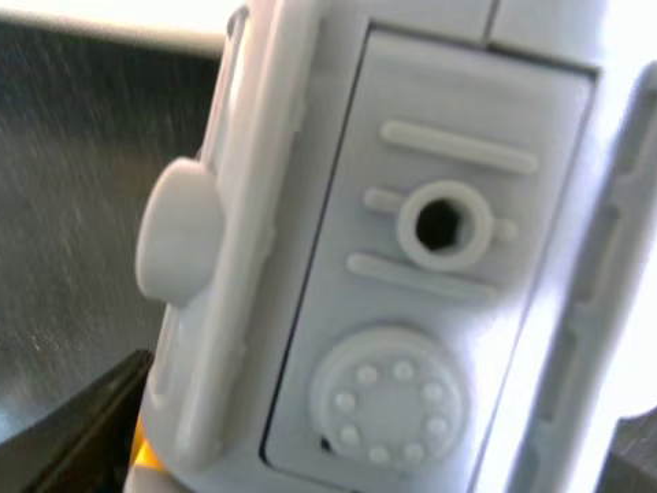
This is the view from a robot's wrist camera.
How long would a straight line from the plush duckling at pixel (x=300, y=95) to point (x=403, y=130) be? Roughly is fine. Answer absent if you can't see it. absent
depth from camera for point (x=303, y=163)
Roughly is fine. It's roughly 6cm from the lens.
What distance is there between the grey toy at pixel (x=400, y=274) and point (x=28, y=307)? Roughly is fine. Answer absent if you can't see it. Around 20cm, point to point.
